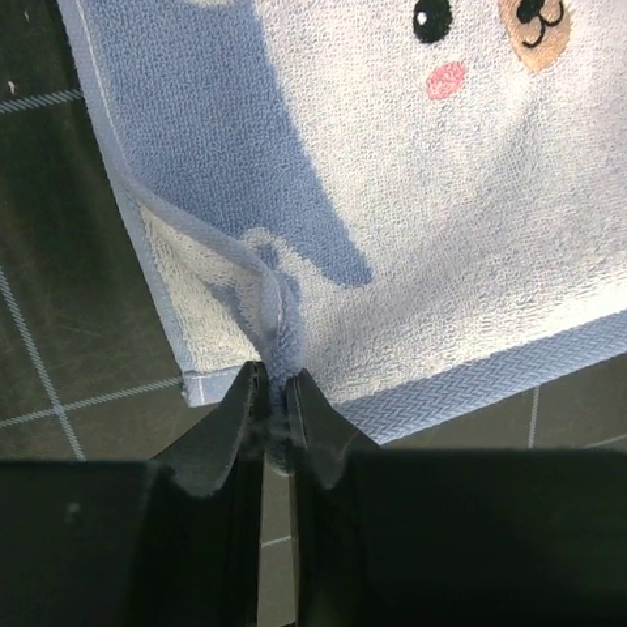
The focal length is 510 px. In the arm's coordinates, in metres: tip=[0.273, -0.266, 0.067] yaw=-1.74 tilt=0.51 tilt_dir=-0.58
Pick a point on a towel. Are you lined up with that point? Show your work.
Towel: pixel (430, 203)
Where the gripper would land: (256, 333)
Gap right in the image ≈ 0.065 m
Gap up in the image ≈ 0.042 m
Image right, in the arm's axes = (cos(yaw), sin(yaw)) = (cos(-1.74), sin(-1.74)) = (-0.168, -0.986)
Image up, in the arm's axes = (-sin(yaw), cos(yaw)) = (0.986, -0.168)
Move = gap right · image right + gap up · image up = 0.065 · (-0.168, -0.986) + 0.042 · (0.986, -0.168) = (0.030, -0.071) m
New position = tip + move = (0.273, -0.266) + (0.030, -0.071) = (0.303, -0.337) m
Length of the move = √(0.030² + (-0.071)²) = 0.077 m
Lined up (within 0.02 m)? 0.077 ≥ 0.02, so no
